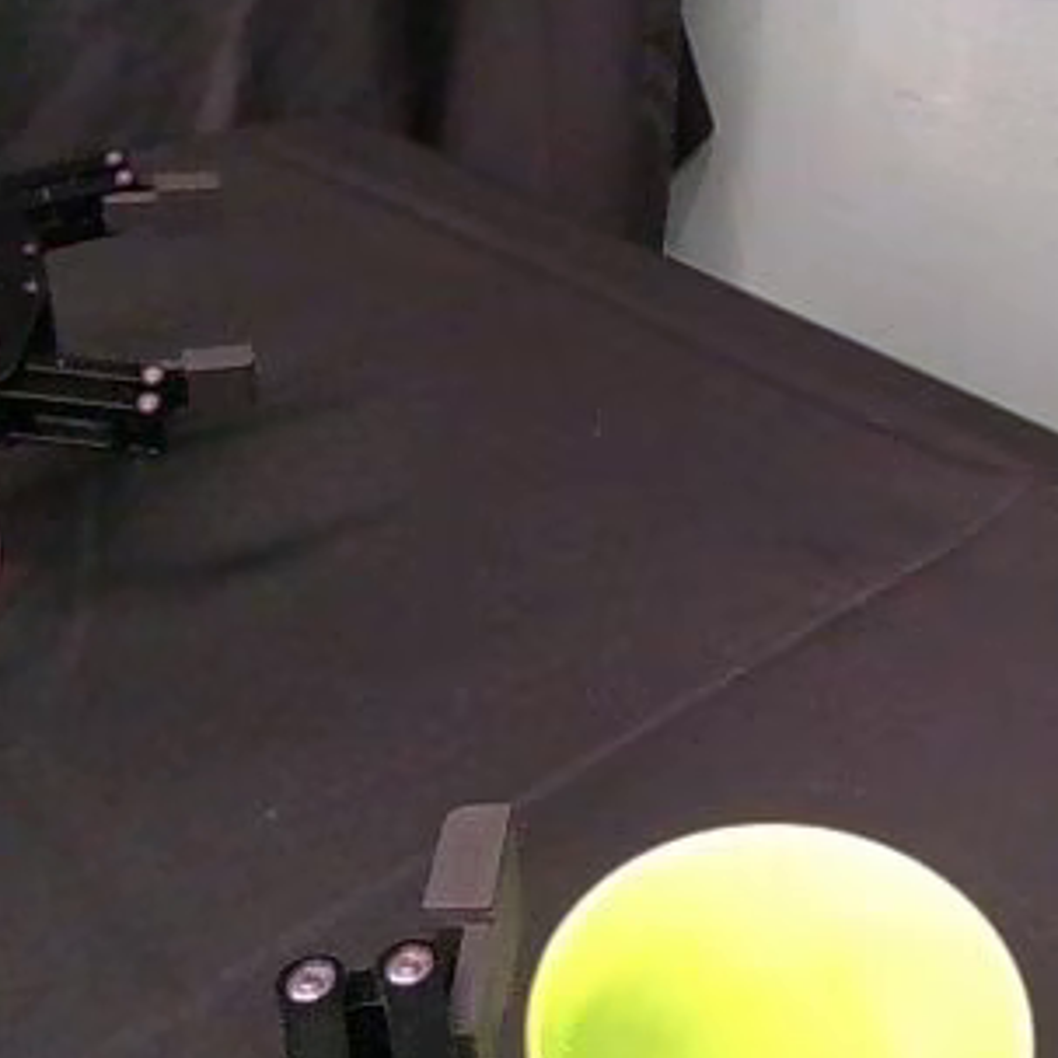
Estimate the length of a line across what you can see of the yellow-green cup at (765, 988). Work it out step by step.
Real span ≈ 6.4 cm
Endpoints: (528, 1008), (1019, 967)
Span in pixels = √((1019 - 528)² + (1008 - 967)²) = 493 px
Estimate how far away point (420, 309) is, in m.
0.612
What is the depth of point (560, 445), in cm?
50.9
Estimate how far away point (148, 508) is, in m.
0.475
